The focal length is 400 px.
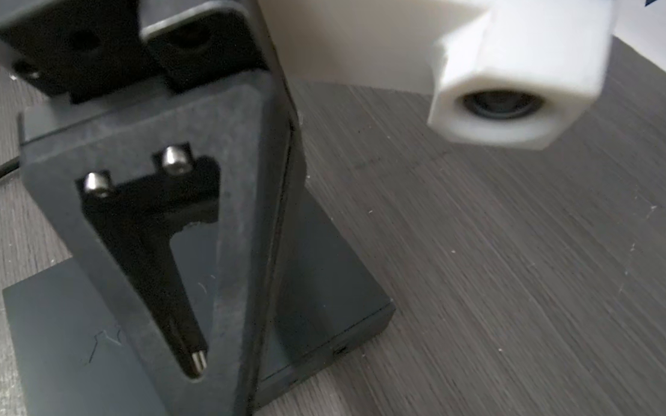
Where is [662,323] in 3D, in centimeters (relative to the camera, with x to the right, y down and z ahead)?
(16.2, 5.6, 22.6)

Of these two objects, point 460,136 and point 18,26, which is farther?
point 460,136

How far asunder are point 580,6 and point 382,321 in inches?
5.17

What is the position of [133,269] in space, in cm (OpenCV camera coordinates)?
(-5.3, 1.5, 9.9)

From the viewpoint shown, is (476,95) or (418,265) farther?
(418,265)

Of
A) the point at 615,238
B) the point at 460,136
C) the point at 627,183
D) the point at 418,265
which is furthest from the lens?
the point at 627,183

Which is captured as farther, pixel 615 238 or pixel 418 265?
pixel 615 238

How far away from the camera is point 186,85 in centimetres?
8.8

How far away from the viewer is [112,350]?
0.531 ft

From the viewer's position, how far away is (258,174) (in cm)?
8.9

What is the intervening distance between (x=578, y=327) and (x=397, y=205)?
10.9 cm

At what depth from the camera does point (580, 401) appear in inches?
7.76

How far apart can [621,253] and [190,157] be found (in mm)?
250

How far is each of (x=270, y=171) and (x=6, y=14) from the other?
0.056 metres

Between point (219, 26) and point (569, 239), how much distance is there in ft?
0.778

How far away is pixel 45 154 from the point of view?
9.1 centimetres

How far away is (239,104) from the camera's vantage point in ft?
0.287

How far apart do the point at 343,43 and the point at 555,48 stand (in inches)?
1.84

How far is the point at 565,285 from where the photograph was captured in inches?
9.18

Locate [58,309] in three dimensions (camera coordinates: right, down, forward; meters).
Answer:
(-0.130, 0.045, 0.171)

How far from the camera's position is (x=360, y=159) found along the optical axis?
0.274 meters

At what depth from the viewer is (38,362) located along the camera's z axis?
15.5cm

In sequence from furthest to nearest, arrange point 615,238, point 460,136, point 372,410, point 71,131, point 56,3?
point 615,238
point 372,410
point 460,136
point 71,131
point 56,3
